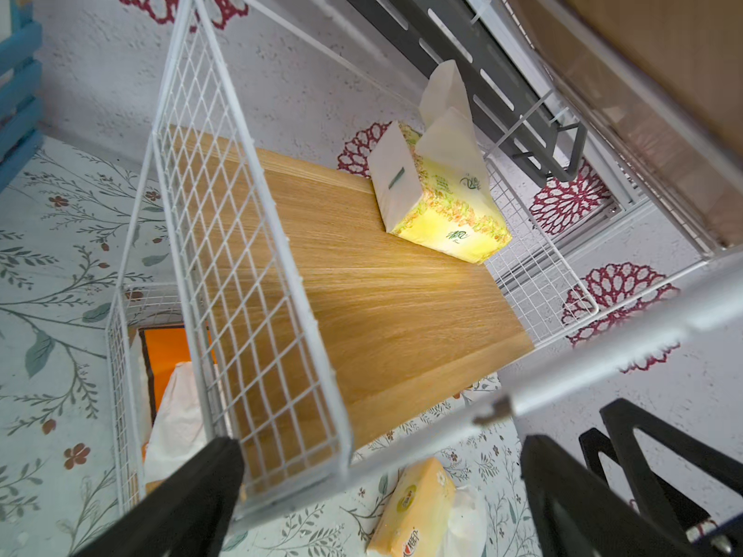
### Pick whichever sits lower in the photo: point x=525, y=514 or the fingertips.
Point x=525, y=514 is lower in the photo.

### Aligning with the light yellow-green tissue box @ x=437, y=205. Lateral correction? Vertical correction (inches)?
1.4 in right and 1.0 in up should do it.

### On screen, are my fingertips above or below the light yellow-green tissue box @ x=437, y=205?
The fingertips appear below the light yellow-green tissue box @ x=437, y=205 in the image.

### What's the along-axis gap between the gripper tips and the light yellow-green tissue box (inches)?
The light yellow-green tissue box is 6.6 in ahead.

